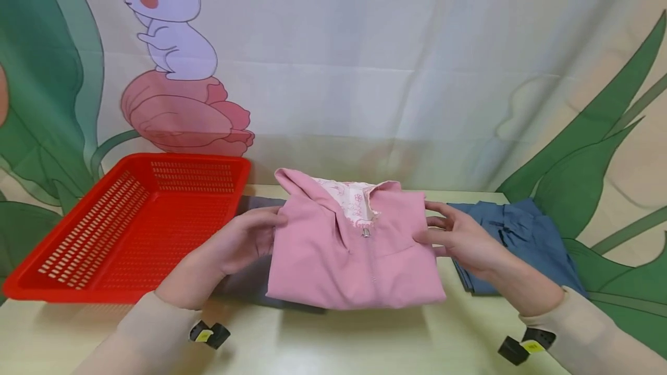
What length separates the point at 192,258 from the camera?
33.9 centimetres

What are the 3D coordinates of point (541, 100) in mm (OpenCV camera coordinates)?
(396, -189, 550)

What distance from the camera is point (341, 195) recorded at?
0.459 m

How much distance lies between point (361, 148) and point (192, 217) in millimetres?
391

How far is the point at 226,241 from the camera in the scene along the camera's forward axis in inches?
13.35

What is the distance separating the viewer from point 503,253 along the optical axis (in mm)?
341

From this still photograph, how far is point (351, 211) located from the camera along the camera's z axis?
447 millimetres

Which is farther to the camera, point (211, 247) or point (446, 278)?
point (446, 278)

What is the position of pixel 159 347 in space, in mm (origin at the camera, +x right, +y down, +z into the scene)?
(-196, 195, 302)

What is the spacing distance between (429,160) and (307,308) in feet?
1.469

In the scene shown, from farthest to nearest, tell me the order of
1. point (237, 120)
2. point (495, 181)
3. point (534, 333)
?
point (495, 181)
point (237, 120)
point (534, 333)

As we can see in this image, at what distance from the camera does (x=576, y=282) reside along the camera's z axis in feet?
1.787

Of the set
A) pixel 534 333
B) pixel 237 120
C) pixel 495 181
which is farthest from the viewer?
pixel 495 181

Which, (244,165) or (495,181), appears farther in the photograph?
(495,181)

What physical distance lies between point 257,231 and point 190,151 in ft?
1.057

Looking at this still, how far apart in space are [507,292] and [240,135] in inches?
21.13

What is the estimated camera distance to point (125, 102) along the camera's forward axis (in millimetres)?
498

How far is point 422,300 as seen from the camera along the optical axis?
0.371 meters

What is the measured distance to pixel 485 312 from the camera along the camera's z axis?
1.658 feet

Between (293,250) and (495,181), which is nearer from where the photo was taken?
(293,250)

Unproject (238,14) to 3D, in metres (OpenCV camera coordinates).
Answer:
(-0.149, -0.278, 0.406)

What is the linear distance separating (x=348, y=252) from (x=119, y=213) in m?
0.475

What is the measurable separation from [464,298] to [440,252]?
7.01 inches
